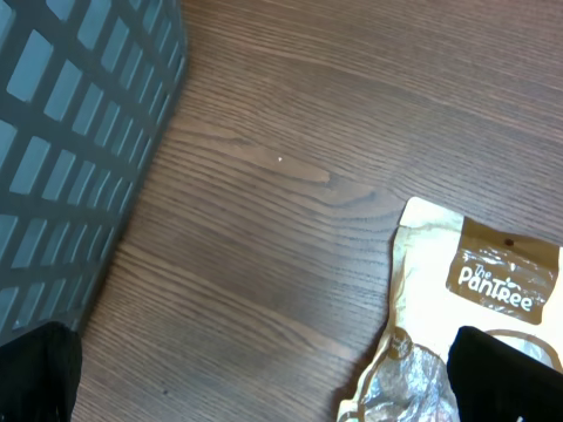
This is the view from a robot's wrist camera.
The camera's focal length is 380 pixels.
Q: Toward the tan Pantree snack pouch located at (x=486, y=279): must the grey lattice basket located at (x=29, y=83) shift left or right in the frame?
A: right
Q: In the image, does the tan Pantree snack pouch located at (x=486, y=279) appear up or down from the grey lattice basket located at (x=29, y=83)?
A: down
Q: Would carrying the tan Pantree snack pouch located at (x=486, y=279) to the grey lattice basket located at (x=29, y=83) move it farther from the camera or closer to the camera?
A: closer
